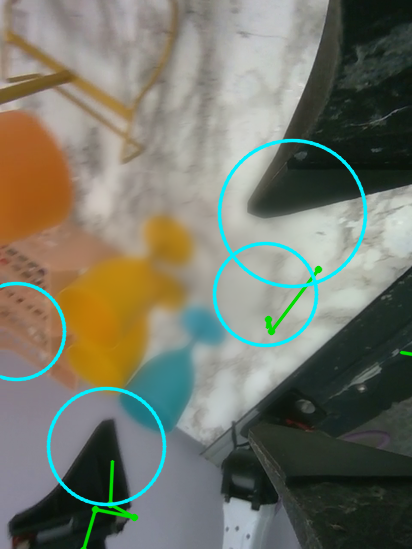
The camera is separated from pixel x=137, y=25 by 367 mm.
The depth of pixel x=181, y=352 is 495 mm.
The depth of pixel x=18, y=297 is 665 mm.
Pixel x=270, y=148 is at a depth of 375 mm.
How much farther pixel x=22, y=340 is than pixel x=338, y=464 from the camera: 643 mm.
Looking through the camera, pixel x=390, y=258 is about 379 mm away.
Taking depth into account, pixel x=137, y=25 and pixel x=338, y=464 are 403 mm apart.
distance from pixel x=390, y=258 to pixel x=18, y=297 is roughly 600 mm
